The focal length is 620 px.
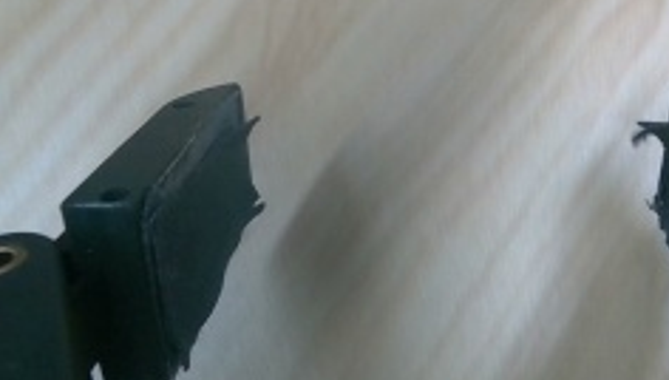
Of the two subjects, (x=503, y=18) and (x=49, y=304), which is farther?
(x=503, y=18)

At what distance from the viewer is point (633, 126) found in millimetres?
110

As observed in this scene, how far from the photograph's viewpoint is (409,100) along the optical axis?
119mm

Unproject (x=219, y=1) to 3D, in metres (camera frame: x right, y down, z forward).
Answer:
(-0.024, -0.040, 0.131)

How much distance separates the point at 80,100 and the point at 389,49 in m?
0.06

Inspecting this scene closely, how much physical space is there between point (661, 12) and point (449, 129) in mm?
50

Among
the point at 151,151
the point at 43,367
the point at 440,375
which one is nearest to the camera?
the point at 43,367

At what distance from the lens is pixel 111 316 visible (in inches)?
3.02

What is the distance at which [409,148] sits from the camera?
0.12 metres

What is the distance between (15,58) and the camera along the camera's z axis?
0.14 meters

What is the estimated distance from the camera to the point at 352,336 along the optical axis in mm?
111

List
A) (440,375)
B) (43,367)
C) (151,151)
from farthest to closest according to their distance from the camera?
(440,375) → (151,151) → (43,367)

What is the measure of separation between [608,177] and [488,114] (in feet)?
0.08

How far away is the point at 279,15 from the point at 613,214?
0.08m

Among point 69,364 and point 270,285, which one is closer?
point 69,364

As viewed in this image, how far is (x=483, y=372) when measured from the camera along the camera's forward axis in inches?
4.17

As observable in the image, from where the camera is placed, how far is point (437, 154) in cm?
11.5

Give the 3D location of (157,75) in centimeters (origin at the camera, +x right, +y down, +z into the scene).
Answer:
(-3.6, -2.4, 12.9)

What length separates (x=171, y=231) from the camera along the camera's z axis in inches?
3.09

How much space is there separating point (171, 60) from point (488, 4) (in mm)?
66

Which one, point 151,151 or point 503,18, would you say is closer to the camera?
point 151,151

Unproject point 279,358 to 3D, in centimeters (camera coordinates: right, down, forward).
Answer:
(-0.9, 2.9, 11.2)

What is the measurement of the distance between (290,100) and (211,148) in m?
0.04
